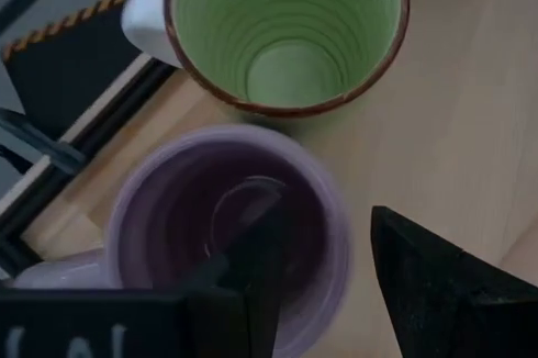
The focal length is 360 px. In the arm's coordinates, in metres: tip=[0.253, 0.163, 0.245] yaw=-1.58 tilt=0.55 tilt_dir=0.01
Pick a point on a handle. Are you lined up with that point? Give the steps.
Handle: pixel (142, 13)
Going straight down, the gripper lands at: (323, 230)
Error right in the picture ≈ -0.075 m
Error up in the picture ≈ 0.084 m
Picture right, in the arm's axes = (cos(yaw), sin(yaw)) = (cos(-1.58), sin(-1.58)) = (-0.009, -1.000)
Picture up, in the arm's axes = (-sin(yaw), cos(yaw)) = (1.000, -0.009)
Move = error right · picture right + error up · picture up = -0.075 · (-0.009, -1.000) + 0.084 · (1.000, -0.009) = (0.085, 0.074) m
New position = tip + move = (0.253, 0.163) + (0.085, 0.074) = (0.338, 0.237) m
Distance to move = √(0.085² + 0.074²) = 0.113 m
Lined up (within 0.02 m)? 0.113 ≥ 0.02, so no
